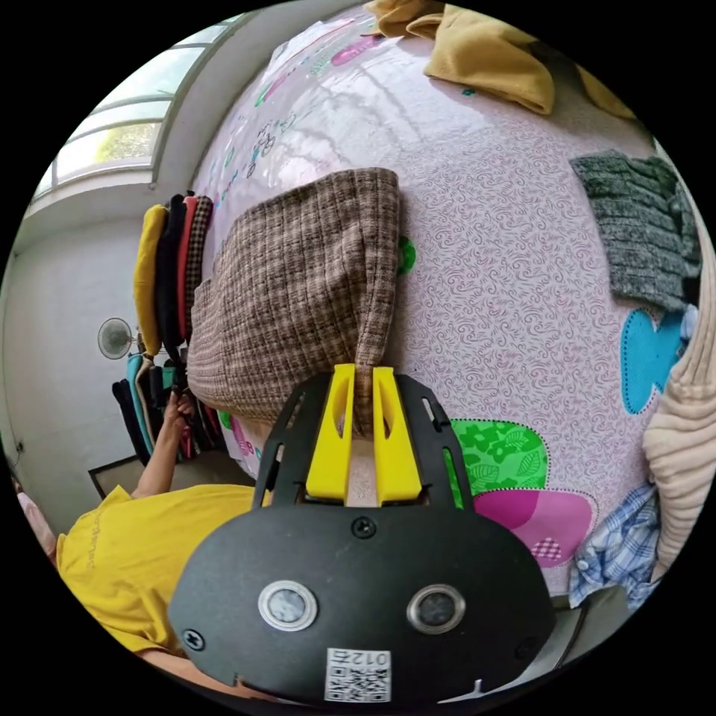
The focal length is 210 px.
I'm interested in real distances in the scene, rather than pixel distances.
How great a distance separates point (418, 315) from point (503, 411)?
0.339ft

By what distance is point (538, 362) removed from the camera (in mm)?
115

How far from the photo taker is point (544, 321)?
107mm

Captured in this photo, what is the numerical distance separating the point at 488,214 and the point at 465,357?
0.371ft

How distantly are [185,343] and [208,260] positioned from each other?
37.5 centimetres

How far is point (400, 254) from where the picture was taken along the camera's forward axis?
0.167 metres

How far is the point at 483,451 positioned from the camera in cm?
14.9

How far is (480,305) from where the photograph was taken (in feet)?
0.443

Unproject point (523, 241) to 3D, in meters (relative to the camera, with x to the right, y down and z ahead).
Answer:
(0.116, -0.087, 0.104)

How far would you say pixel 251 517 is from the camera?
0.044 m

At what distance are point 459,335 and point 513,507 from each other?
165 mm

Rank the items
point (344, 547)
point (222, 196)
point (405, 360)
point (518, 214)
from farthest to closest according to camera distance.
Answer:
point (222, 196)
point (405, 360)
point (518, 214)
point (344, 547)

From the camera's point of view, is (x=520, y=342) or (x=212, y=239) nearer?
(x=520, y=342)

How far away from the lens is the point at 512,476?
133 mm

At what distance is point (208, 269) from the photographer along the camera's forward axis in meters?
0.573

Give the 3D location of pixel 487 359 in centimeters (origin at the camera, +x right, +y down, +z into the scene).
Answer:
(9.6, -0.4, 13.9)

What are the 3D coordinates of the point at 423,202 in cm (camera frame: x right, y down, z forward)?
(5.5, -13.9, 14.3)

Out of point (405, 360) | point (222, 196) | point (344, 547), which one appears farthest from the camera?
point (222, 196)

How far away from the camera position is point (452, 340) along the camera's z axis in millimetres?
154

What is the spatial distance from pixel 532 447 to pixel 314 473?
0.163 meters

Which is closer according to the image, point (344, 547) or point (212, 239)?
point (344, 547)

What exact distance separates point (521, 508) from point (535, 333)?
0.500ft

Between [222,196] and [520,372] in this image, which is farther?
[222,196]
